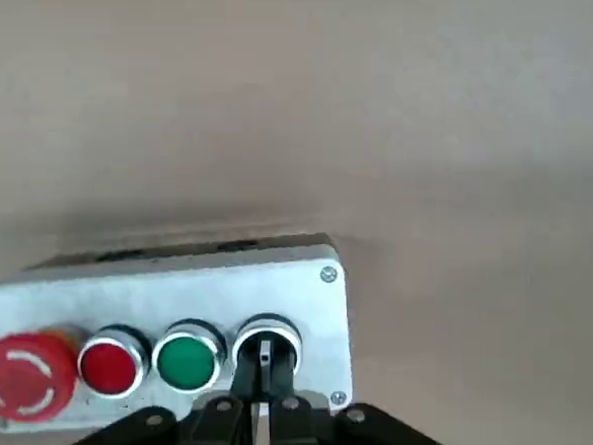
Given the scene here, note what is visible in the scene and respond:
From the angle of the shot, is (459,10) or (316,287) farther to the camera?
(459,10)

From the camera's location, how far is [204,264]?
0.173 m

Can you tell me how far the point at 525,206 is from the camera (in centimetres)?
22.5

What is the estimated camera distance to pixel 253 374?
129 mm

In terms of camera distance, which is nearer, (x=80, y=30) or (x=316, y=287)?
(x=316, y=287)

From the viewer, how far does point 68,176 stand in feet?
0.735

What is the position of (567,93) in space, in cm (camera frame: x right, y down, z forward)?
(14.8, -7.0, 21.6)

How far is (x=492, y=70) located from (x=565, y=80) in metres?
0.040

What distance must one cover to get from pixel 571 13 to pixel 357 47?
0.372ft

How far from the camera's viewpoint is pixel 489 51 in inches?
8.40

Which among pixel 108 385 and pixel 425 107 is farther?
pixel 425 107

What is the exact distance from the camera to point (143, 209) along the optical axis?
0.743 feet

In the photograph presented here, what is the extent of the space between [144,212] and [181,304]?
84 mm

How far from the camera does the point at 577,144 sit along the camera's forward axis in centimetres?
22.0

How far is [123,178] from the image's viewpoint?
22.4cm

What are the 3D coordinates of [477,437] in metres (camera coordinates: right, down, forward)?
(0.115, 0.137, 0.246)

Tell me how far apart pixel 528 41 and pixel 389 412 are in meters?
0.229

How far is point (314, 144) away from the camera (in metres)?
0.221

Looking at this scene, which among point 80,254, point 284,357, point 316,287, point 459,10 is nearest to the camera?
point 284,357

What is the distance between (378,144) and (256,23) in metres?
0.093

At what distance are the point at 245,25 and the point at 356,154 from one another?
0.300 feet

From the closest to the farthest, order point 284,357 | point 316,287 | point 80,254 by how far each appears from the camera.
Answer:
point 284,357
point 316,287
point 80,254

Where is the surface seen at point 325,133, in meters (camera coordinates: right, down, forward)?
(0.016, -0.050, 0.220)
